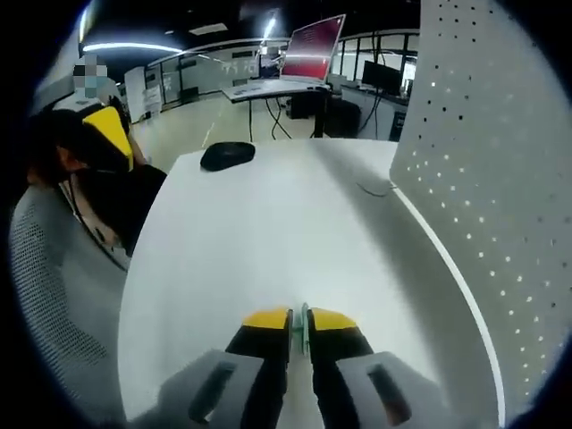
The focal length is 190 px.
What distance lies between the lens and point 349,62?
3.246 meters

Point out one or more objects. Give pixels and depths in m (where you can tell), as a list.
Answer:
- green wire hook [302, 323]
- pegboard [500, 197]
- white table [268, 232]: 0.204 m

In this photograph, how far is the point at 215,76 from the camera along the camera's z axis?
3.954 m

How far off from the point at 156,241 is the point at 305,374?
21.3cm

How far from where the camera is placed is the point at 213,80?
4035 mm

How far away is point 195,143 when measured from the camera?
2.408 m

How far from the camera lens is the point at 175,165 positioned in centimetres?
31.4

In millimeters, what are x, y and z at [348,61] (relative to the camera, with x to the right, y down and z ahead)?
(1249, -3841, 3263)

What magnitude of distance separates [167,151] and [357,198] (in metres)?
3.040

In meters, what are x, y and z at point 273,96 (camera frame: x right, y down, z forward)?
(-0.057, -0.298, 0.384)

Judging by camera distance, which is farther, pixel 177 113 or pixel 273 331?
pixel 177 113

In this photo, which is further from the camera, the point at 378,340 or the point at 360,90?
the point at 360,90

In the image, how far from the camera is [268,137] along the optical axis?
247.1 centimetres

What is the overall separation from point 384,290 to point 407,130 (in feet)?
0.701

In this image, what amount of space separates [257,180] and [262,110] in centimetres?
415.8

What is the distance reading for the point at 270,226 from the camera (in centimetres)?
21.0

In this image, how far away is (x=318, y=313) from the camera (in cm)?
9.4

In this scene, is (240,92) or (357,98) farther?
(357,98)
